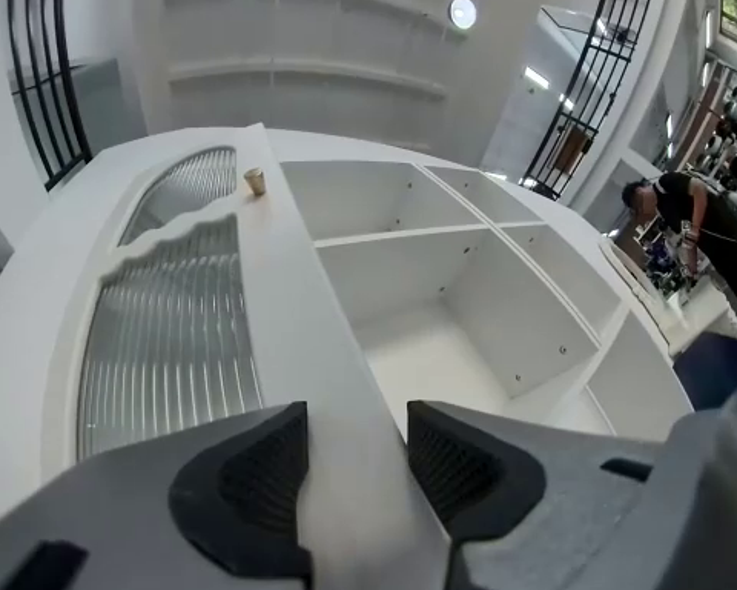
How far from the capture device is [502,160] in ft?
15.220

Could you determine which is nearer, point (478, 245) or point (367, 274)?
point (367, 274)

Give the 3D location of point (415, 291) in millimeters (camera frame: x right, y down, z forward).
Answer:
(104, -8, 510)

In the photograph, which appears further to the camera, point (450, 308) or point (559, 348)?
point (450, 308)

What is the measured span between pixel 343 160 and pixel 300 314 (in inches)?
20.66

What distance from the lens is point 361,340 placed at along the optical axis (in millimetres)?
489

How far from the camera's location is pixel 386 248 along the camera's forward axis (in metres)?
0.358

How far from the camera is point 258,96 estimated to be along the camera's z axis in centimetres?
305.4

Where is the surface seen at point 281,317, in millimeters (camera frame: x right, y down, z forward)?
(-47, 12, 122)

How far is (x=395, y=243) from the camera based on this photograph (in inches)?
14.13

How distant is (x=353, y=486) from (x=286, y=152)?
1.455m

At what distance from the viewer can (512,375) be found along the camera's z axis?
456 mm

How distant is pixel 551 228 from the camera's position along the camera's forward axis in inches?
21.18

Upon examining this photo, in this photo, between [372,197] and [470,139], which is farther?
[470,139]

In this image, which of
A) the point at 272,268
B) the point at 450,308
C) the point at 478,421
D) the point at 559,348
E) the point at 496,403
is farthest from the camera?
the point at 450,308

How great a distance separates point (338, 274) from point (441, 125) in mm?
6160

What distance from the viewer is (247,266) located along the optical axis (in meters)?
0.137

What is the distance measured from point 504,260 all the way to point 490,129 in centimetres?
566.2

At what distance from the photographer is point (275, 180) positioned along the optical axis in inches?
7.33

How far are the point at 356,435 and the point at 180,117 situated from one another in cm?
517.0

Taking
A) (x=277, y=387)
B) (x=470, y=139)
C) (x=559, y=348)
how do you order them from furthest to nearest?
(x=470, y=139) → (x=559, y=348) → (x=277, y=387)

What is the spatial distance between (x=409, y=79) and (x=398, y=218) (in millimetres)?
5242

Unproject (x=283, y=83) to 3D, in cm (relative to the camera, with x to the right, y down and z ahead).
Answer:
(-146.2, -373.1, 306.6)
